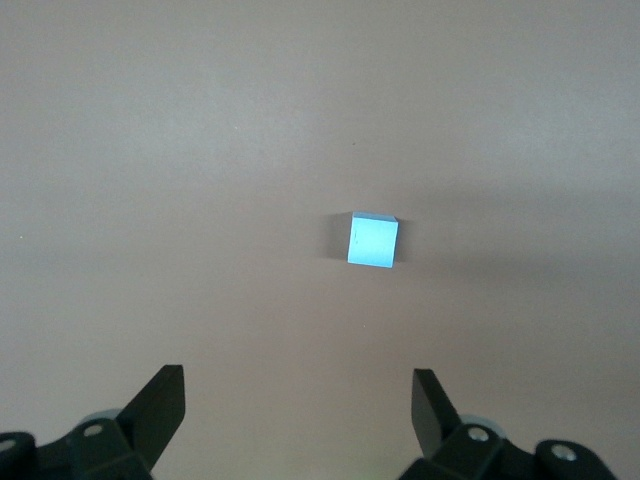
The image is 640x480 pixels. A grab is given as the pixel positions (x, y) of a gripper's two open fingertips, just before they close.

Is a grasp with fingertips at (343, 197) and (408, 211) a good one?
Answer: No

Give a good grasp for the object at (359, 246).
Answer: [[342, 235], [400, 241]]

